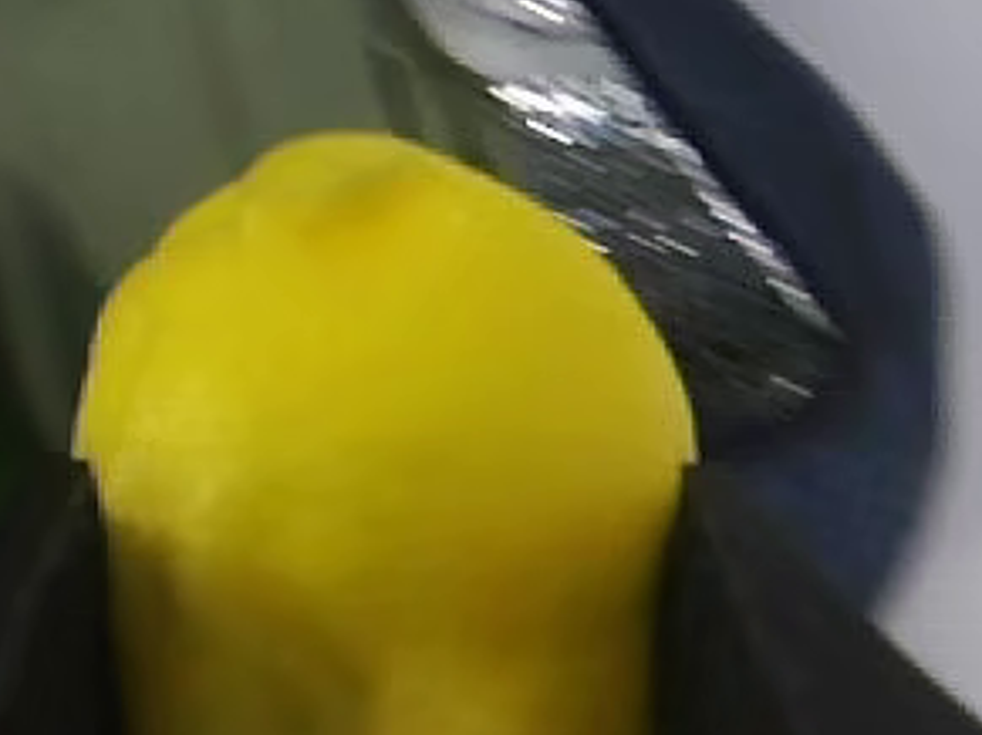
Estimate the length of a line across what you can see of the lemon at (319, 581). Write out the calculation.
Real size ≈ 3.5 cm
Endpoints: (113, 562), (648, 612)
Apparent size = sqrt((648 - 113)^2 + (612 - 562)^2) = 537 px
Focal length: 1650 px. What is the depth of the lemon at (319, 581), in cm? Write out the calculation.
Distance = focal length * real size / apparent size = 1650 * 3.5 / 537 = 10.8 cm
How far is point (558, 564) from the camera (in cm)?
10.4
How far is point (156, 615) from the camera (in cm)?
10.7
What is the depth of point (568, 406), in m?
0.106
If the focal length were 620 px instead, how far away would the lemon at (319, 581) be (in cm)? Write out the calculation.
Distance = focal length * real size / apparent size = 620 * 3.5 / 537 = 4.0 cm
